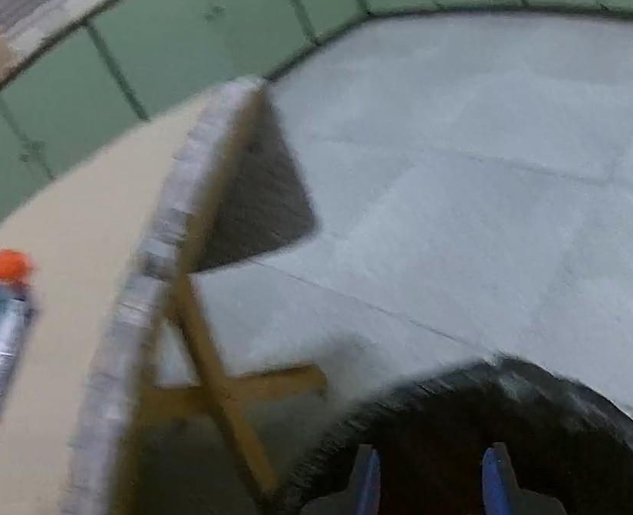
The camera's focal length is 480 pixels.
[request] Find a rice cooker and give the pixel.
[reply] I can't spot any rice cooker.
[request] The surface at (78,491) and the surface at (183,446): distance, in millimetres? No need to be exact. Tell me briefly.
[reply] Just about 701 mm.
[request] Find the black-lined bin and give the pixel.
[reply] (585,428)
